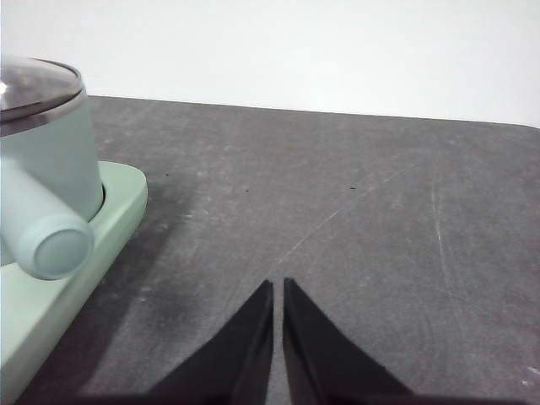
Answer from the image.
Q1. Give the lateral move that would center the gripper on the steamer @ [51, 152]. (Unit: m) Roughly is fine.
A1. 0.14 left

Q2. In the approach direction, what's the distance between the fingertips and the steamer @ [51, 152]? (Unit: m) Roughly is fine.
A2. 0.12

